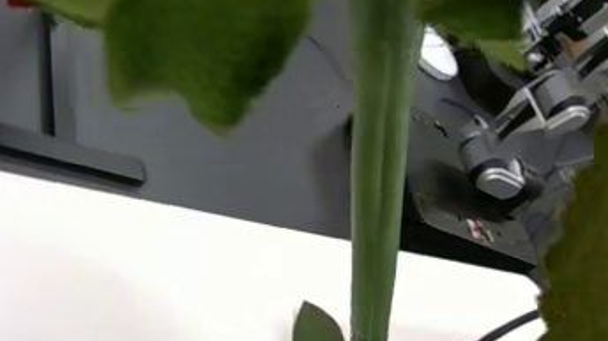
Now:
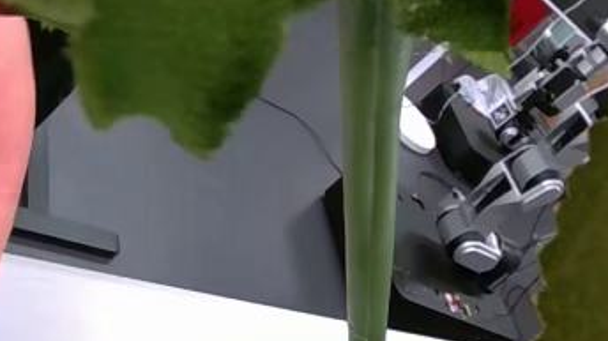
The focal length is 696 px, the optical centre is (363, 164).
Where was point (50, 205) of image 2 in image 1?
[77, 135]
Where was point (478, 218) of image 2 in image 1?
[501, 144]
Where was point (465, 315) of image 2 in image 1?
[487, 241]
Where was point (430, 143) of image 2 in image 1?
[452, 70]
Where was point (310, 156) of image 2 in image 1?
[331, 83]
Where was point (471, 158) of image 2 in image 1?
[493, 86]
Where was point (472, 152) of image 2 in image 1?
[495, 80]
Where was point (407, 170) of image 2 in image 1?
[429, 96]
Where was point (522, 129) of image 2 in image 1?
[547, 55]
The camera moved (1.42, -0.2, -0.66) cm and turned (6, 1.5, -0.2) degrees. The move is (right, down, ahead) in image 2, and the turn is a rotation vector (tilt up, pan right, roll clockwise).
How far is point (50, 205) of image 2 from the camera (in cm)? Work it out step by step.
Same point in image 1: (77, 135)
Lens distortion: small
Corrected for the turn = (77, 135) rotated by (-6, -1.5, 0.2) degrees = (55, 207)
Parallax in x = 55 − 50 = 5 px, too small to triangulate
Estimated depth ≈ 160.8 cm
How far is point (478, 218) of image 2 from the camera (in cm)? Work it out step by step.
Same point in image 1: (501, 144)
Lens distortion: small
Corrected for the turn = (501, 144) rotated by (-6, -1.5, 0.2) degrees = (482, 217)
Parallax in x = 482 − 478 = 4 px, too small to triangulate
Estimated depth ≈ 250.8 cm
